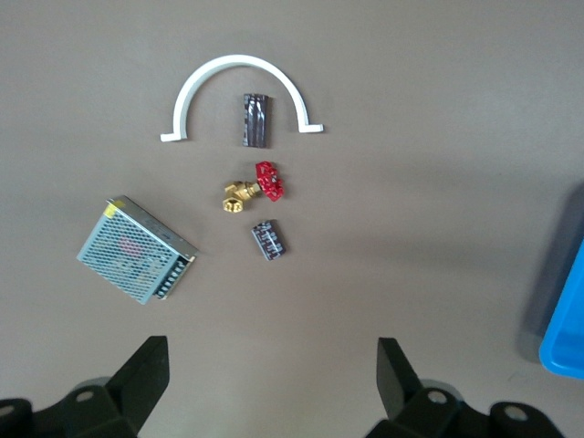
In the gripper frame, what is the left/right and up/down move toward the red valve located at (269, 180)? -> Correction is 0.02 metres left and 0.09 metres up.
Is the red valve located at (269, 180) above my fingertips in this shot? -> Yes.
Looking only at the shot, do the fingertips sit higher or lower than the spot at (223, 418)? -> The fingertips are higher in the shot.
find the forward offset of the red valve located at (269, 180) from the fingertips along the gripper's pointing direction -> 0.27 metres or so.
